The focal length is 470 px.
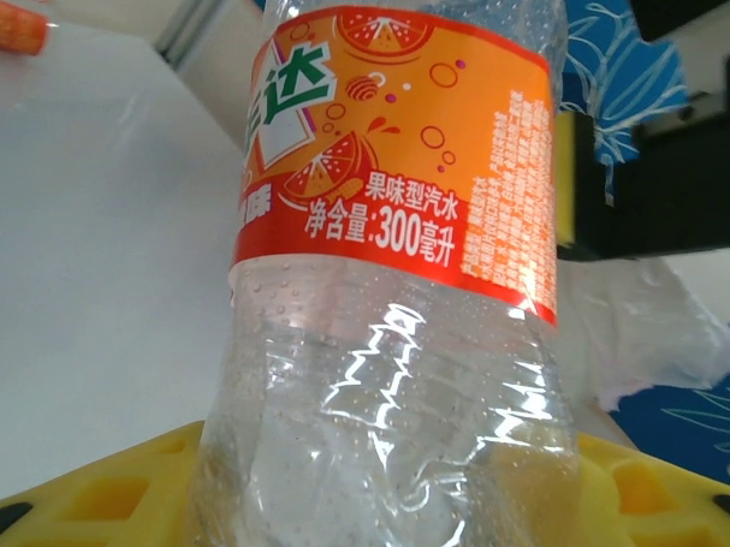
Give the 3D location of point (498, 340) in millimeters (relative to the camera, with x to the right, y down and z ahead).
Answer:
(22, 11, 79)

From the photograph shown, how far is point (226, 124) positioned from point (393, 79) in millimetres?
698

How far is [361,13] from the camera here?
8.6cm

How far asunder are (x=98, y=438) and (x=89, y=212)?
194 millimetres

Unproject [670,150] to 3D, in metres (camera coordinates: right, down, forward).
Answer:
(0.121, -0.049, 0.186)

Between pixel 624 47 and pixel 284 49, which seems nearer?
pixel 284 49

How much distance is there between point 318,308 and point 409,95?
4.0 centimetres

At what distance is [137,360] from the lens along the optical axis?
337mm

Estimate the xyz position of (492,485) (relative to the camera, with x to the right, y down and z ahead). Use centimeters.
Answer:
(1.8, 3.0, 6.7)

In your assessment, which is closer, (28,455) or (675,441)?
(28,455)

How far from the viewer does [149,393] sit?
1.071 feet

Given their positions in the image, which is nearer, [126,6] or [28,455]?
[28,455]

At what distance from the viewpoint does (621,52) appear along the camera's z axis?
53.3 centimetres

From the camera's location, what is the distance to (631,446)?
66.9 centimetres

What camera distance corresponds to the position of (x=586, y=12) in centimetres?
53.1

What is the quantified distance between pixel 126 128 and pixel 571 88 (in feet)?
1.649

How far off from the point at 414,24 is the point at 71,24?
0.614 metres

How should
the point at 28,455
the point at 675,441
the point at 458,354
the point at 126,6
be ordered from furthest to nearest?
the point at 675,441
the point at 126,6
the point at 28,455
the point at 458,354

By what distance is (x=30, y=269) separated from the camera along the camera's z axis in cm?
31.9

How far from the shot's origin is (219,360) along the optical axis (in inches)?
15.37

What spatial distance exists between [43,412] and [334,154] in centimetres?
28.2

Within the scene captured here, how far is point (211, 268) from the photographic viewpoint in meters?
0.452

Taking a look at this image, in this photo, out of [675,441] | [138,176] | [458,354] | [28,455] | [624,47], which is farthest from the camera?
[675,441]
